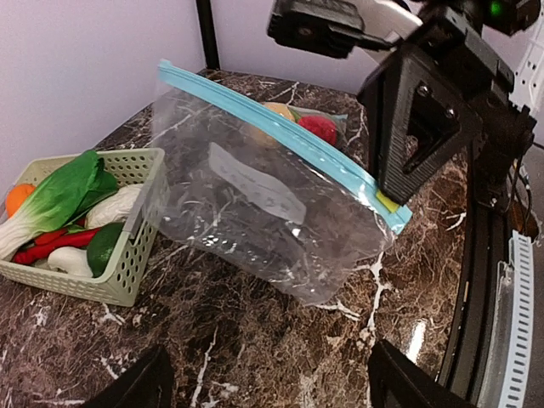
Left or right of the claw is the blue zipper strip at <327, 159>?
Right.
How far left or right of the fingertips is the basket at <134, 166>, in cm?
Left by 19.7 cm.
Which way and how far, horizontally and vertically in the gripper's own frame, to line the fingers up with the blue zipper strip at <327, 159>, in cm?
Right by 3.0 cm and up by 4.8 cm.
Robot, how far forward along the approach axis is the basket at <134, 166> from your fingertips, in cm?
32.7 cm.
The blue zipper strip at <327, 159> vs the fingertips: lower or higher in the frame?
Higher.
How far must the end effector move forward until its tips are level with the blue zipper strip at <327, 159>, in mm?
85 mm.
